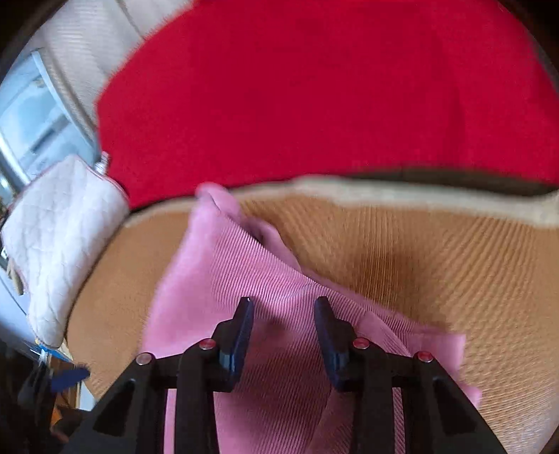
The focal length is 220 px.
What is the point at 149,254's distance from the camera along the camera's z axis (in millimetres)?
347

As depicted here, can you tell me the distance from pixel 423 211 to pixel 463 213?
0.058 meters

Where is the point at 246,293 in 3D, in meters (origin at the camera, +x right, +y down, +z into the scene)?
(-0.020, 0.041, 0.127)

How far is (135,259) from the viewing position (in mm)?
361

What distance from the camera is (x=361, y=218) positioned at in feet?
0.810

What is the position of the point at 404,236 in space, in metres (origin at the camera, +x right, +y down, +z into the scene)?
(0.136, 0.008, 0.209)

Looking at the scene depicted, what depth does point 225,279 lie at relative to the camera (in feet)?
0.436

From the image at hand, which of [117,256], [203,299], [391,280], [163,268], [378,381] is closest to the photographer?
[378,381]

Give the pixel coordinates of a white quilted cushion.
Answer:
[59,226]

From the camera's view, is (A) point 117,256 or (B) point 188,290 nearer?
(B) point 188,290

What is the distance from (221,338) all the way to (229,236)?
8.3 centimetres

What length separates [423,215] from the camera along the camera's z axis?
0.218 meters

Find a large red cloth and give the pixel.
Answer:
(314, 85)

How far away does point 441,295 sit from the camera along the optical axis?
0.150 metres

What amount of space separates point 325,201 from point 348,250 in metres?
0.090

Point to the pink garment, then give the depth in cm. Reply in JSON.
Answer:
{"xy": [215, 279], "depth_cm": 13.3}

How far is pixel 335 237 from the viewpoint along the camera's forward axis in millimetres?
239

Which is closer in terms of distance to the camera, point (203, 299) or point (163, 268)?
point (203, 299)

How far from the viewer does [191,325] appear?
0.120 metres

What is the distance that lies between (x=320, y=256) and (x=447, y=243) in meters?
0.144
